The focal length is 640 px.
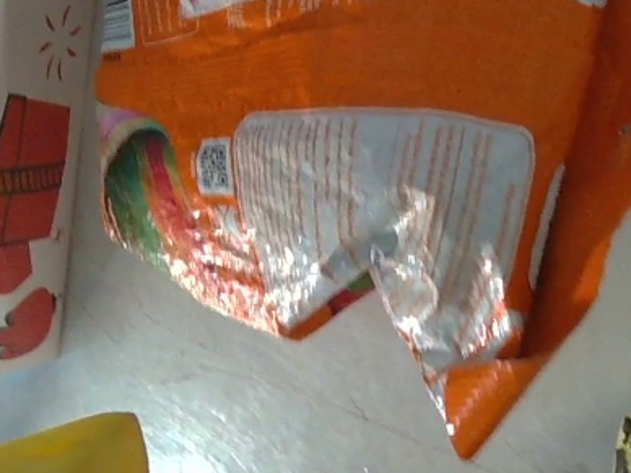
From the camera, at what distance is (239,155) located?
0.127 metres

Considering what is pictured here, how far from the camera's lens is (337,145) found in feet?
0.357

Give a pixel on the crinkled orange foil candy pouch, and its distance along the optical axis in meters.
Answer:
(394,218), 0.103 meters

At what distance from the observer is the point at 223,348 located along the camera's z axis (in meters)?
0.220

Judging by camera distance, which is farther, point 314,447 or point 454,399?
point 314,447

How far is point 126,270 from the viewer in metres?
0.243

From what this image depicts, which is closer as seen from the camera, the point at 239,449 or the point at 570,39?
the point at 570,39

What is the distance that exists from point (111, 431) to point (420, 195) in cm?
5.5

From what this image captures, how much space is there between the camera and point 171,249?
15.8cm

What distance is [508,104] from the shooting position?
0.097m

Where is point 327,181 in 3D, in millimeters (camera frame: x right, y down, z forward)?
(2, -10, 111)

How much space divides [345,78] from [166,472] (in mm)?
196

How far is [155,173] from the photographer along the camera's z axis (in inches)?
5.94

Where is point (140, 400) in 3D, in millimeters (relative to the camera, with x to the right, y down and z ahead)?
(-66, 63, 254)

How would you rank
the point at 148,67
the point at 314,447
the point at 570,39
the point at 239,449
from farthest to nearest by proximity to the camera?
the point at 239,449, the point at 314,447, the point at 148,67, the point at 570,39

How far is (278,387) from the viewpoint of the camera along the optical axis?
8.18 inches

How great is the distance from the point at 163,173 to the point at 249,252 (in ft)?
0.100
